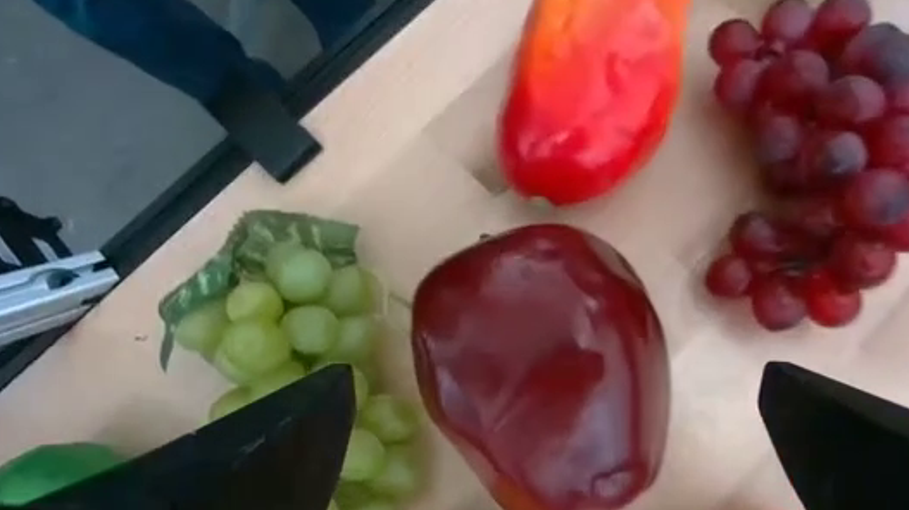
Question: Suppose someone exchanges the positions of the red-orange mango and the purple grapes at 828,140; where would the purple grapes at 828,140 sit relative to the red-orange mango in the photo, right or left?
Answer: Left

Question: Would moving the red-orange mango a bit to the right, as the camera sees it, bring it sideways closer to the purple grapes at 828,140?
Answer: Yes

